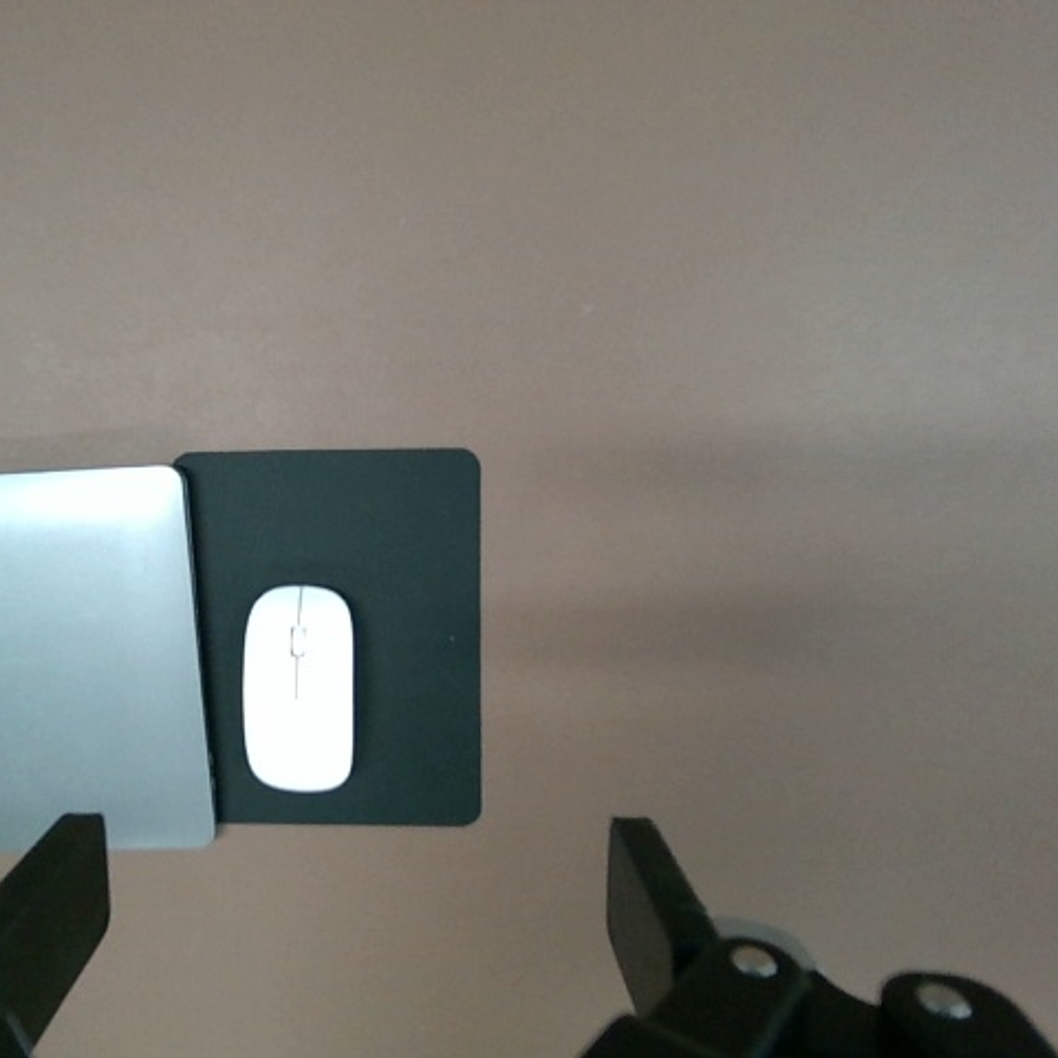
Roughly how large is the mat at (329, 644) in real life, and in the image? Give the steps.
Physical span ≈ 20.4 cm
Endpoints: (329, 452), (329, 823)
Span in pixels = 823 - 452 = 371 px
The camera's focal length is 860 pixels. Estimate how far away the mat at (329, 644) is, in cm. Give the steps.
Distance = focal length * physical span / span in pixels = 860 * 20.4 / 371 = 47.3 cm
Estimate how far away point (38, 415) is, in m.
0.450
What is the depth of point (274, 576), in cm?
45.6
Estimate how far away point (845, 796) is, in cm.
45.8
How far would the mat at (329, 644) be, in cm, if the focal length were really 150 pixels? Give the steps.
Distance = focal length * physical span / span in pixels = 150 * 20.4 / 371 = 8.2 cm
